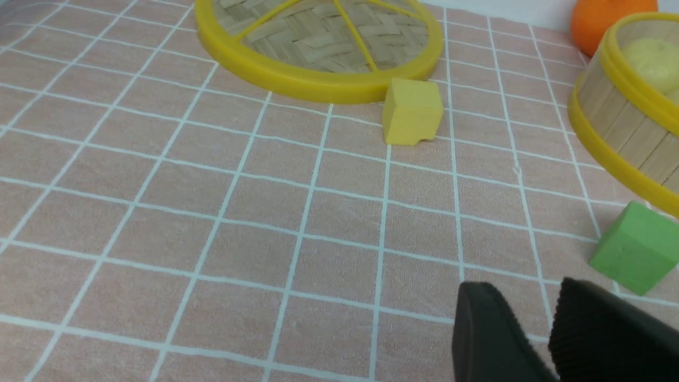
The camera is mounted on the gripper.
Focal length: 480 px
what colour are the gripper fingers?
black
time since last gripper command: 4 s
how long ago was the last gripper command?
The last gripper command was 4 s ago.
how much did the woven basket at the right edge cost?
can't tell from the photo
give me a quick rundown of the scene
A tabletop with a pale grid pattern holds a yellow block, a green block and two woven items with yellow rims. One of the woven items is at the top and the other is at the right edge, with something orange near the top right corner. Dark gripper fingers poke in at the bottom right.
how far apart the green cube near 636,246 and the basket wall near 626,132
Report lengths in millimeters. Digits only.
111
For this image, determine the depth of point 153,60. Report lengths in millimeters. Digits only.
368
